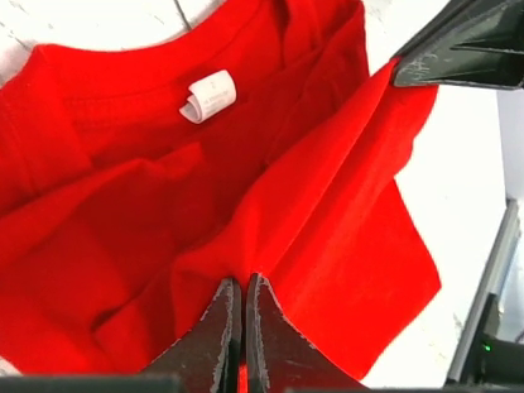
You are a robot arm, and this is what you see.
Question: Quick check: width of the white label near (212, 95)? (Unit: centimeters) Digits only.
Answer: 1.6

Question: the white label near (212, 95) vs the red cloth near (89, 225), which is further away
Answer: white label

